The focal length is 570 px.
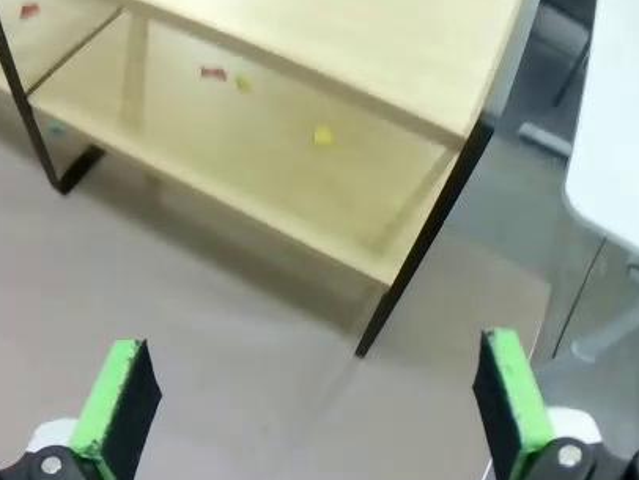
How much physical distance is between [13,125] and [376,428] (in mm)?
591

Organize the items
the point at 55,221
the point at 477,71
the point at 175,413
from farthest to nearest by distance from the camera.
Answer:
the point at 55,221 > the point at 175,413 > the point at 477,71

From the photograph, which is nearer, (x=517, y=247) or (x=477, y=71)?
(x=477, y=71)

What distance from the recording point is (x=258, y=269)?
61.6cm

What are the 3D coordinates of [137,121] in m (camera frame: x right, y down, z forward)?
(-0.166, -0.107, 0.496)

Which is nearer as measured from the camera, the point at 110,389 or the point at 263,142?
the point at 110,389

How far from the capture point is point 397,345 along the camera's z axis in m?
0.59

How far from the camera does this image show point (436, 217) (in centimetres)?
34.6

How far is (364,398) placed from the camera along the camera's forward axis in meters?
0.56

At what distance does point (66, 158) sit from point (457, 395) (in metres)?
0.54

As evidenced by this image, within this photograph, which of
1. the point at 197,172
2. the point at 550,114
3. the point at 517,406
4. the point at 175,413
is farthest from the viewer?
the point at 550,114

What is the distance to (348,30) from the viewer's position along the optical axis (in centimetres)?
32.0

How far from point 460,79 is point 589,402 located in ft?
4.60

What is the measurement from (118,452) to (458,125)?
24.2 cm

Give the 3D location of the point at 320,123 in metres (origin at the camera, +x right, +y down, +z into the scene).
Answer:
(0.001, -0.107, 0.518)

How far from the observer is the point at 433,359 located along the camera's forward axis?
1.915 ft

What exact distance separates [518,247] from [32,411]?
151.1 centimetres

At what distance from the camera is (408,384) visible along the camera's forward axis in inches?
22.39

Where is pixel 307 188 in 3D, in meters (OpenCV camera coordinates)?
(-0.010, -0.044, 0.480)

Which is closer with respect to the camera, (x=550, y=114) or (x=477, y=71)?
(x=477, y=71)

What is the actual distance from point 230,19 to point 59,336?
398 millimetres

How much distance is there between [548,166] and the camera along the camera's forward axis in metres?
1.87

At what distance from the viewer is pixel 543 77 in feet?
6.69
